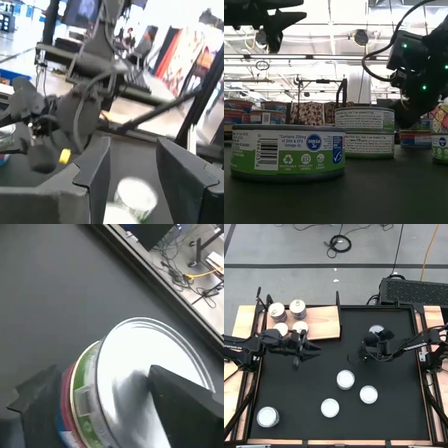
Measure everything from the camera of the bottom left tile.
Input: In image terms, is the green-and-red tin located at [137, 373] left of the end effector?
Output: No
